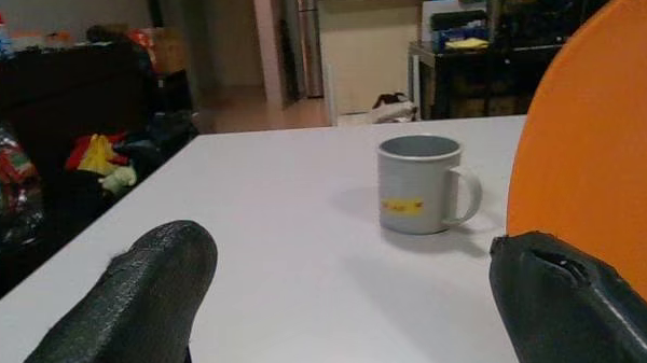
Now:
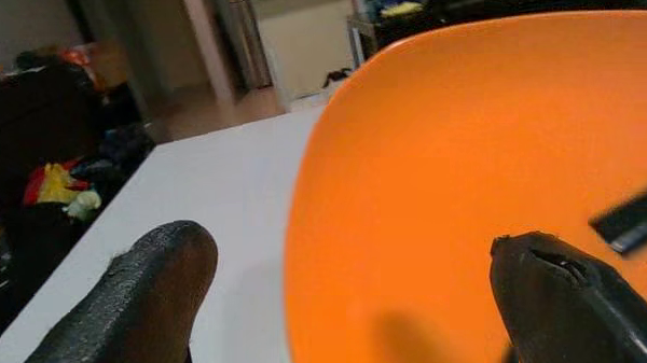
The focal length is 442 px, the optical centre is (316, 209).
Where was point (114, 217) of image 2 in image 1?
[144, 196]
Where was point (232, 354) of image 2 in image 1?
[230, 361]
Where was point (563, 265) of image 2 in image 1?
on the gripper
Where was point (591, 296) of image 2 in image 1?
on the gripper
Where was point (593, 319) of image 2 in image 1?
on the gripper
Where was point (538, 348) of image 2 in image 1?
on the gripper
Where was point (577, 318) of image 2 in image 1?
on the gripper
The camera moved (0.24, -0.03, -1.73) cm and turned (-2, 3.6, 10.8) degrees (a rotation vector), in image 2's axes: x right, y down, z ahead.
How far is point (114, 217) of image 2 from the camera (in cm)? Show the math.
Match in image 1: (144, 196)
Lens distortion: small
Without the rotation = (144, 196) rotated by (2, -3.6, -10.8) degrees = (110, 216)
Disparity in x = 110 - 114 = -4 px, too small to triangulate
Estimated depth ~ 60.9 cm
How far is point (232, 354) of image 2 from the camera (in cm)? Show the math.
Match in image 1: (230, 361)
Lens distortion: small
Without the rotation = (230, 361) rotated by (2, -3.6, -10.8) degrees = (231, 362)
Disparity in y = 362 - 354 = 8 px, too small to triangulate
Estimated depth ~ 31.4 cm
